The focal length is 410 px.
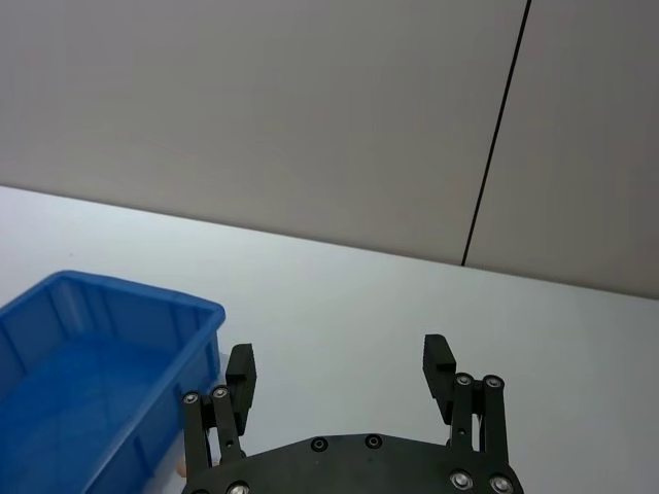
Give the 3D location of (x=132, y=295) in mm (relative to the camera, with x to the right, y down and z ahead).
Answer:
(-179, 44, 368)

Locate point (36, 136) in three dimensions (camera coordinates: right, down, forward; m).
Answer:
(-0.461, -0.175, 0.633)

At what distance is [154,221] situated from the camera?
61.5 cm

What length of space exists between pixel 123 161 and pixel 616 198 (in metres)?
0.664

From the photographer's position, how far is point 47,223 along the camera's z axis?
59.1 cm

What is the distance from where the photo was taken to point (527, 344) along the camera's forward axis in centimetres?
43.1

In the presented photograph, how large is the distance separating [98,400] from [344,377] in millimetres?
218

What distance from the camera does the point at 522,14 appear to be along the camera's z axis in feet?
1.296

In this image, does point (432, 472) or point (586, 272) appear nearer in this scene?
point (432, 472)

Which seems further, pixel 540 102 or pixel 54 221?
pixel 54 221

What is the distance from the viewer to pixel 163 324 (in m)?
0.375

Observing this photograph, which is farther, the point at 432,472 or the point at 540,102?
the point at 540,102

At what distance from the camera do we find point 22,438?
1.028 ft

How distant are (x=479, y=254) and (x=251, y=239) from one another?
313 millimetres

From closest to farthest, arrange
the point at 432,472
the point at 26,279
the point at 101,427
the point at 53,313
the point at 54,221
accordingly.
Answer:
the point at 432,472, the point at 101,427, the point at 53,313, the point at 26,279, the point at 54,221

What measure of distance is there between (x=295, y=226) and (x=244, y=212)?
80mm

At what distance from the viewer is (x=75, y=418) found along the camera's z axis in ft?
1.086

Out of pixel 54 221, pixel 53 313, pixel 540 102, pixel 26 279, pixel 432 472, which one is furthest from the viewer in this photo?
pixel 54 221

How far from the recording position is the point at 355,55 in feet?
1.495

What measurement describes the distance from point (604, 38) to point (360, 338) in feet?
1.243

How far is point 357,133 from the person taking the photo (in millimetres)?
499

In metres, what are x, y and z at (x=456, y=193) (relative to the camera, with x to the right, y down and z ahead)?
(0.158, -0.066, 0.501)

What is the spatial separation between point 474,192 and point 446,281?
11.5 cm
